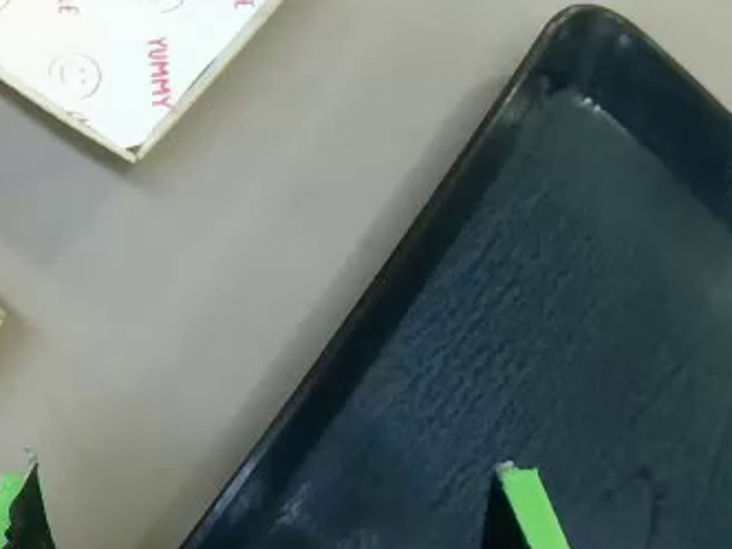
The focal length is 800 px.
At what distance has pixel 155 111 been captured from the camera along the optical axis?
9.93 inches

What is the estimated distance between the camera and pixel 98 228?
0.24 m

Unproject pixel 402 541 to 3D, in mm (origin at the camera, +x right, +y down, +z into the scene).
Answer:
(13, 85, 247)

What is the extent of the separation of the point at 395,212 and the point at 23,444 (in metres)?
0.14

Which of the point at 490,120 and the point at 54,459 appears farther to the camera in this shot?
the point at 490,120

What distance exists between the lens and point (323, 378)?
0.23 m

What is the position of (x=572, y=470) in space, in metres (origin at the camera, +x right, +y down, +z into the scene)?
(0.073, 0.067, 0.268)

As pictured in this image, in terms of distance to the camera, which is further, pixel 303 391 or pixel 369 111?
pixel 369 111

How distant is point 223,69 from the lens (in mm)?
261

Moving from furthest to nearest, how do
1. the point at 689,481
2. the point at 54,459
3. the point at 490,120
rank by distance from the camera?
1. the point at 689,481
2. the point at 490,120
3. the point at 54,459

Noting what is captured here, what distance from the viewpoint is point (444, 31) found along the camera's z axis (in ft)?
0.94

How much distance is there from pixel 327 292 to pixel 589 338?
0.314ft

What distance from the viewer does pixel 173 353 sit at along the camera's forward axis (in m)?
0.24

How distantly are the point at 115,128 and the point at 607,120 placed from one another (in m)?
0.18

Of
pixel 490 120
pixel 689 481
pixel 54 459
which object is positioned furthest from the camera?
pixel 689 481

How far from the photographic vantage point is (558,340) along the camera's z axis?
0.899 feet

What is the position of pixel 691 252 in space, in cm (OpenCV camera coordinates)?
(12.8, -0.8, 29.7)

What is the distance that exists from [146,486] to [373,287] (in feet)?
0.30

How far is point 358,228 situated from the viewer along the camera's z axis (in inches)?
10.42

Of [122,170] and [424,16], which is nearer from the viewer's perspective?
[122,170]

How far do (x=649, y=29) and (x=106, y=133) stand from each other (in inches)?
8.74

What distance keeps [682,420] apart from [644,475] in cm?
2.6

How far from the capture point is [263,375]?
249 millimetres
